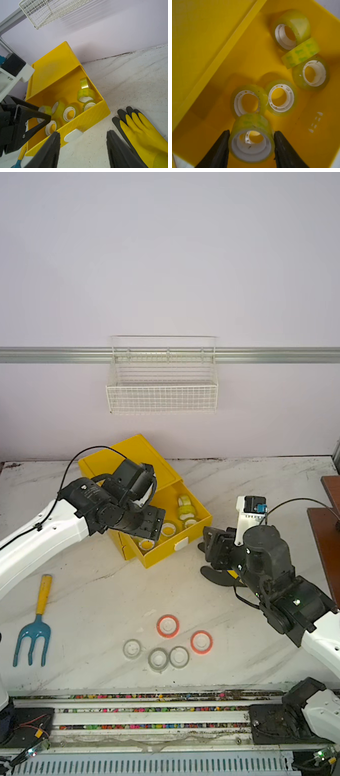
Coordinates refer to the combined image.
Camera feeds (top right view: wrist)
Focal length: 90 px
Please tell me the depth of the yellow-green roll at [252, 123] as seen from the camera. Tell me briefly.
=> The depth of the yellow-green roll at [252, 123] is 8cm.
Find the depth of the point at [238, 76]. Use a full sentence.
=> The image puts the point at [238, 76] at a depth of 14cm.
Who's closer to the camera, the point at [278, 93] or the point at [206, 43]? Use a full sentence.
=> Checking the point at [278, 93] against the point at [206, 43], the one with less depth is the point at [206, 43].
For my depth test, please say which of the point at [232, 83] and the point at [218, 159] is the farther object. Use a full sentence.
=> Measured from the camera, the farther of the point at [232, 83] and the point at [218, 159] is the point at [232, 83].
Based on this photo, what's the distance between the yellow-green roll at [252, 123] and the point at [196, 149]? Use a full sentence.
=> The real-world distance between the yellow-green roll at [252, 123] and the point at [196, 149] is approximately 6cm.
